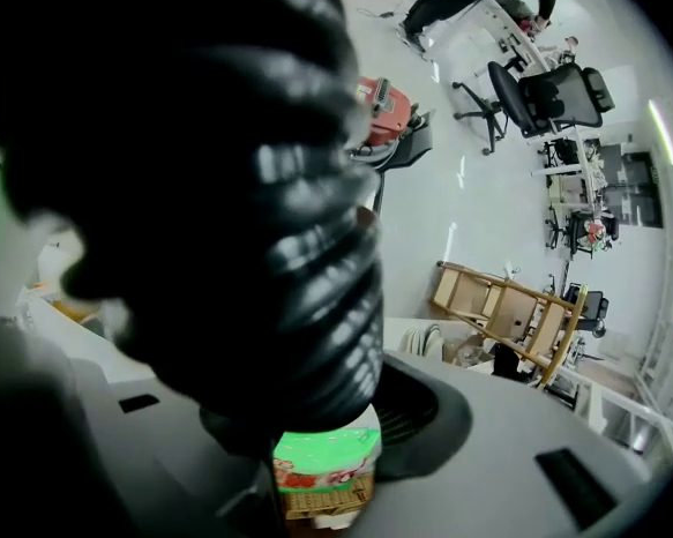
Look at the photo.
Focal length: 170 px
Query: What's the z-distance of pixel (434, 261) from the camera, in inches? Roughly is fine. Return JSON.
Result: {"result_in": 39}
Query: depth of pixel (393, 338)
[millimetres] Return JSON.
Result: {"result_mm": 785}
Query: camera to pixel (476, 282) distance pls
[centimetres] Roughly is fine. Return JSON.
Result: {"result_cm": 107}
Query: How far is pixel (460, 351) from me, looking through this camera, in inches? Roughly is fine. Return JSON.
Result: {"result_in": 28}
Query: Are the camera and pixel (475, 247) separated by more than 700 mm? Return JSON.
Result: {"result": true}
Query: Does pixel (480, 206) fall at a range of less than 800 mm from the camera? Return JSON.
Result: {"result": false}
